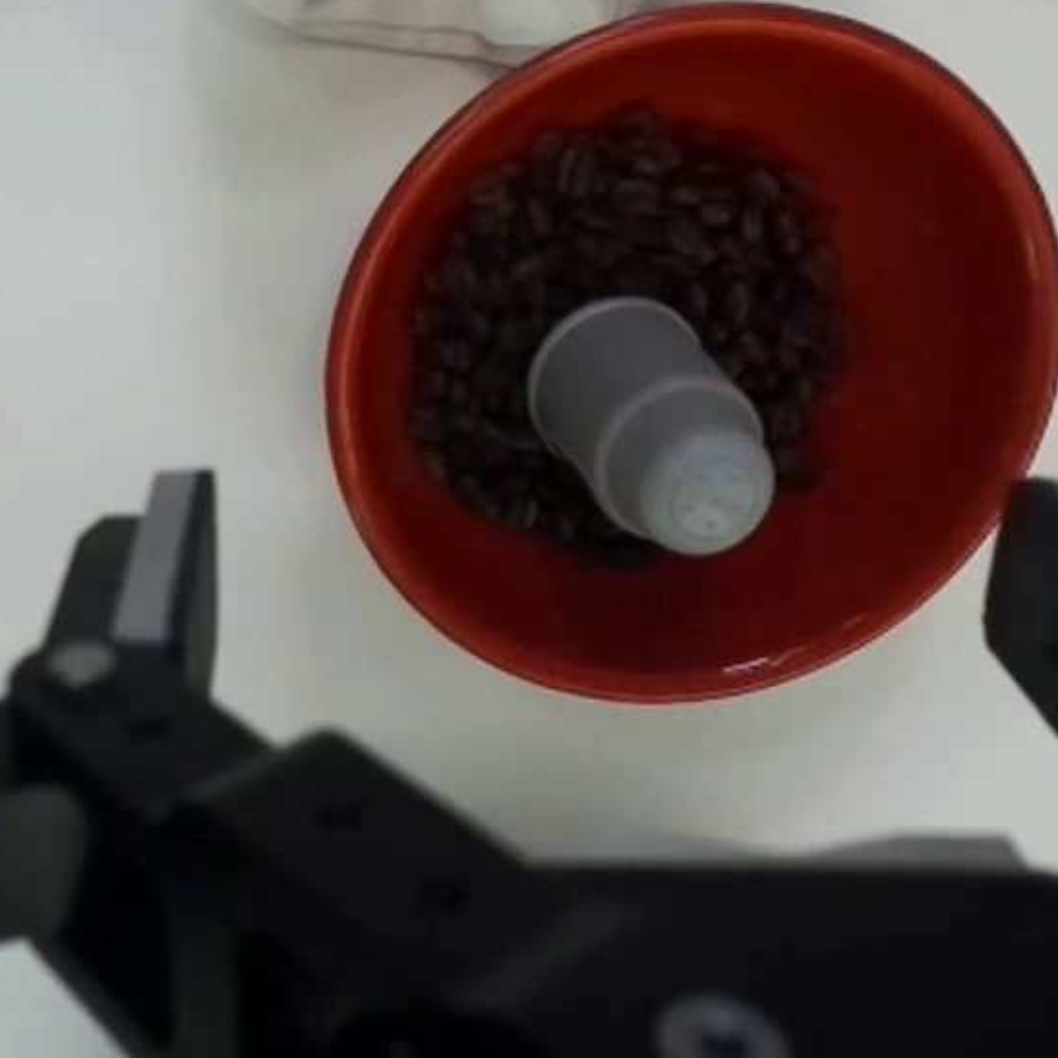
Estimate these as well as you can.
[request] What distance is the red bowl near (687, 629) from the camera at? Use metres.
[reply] 0.354 m, roughly.
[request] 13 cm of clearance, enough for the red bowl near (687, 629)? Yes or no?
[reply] No
